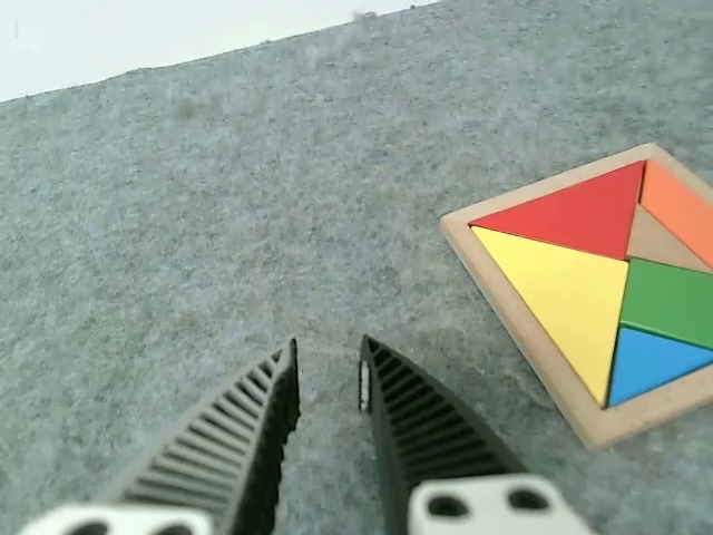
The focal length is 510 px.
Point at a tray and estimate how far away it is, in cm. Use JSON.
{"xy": [524, 334], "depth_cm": 18.9}
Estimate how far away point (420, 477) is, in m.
0.082
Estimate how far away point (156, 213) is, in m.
0.253
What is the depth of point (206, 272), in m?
0.227
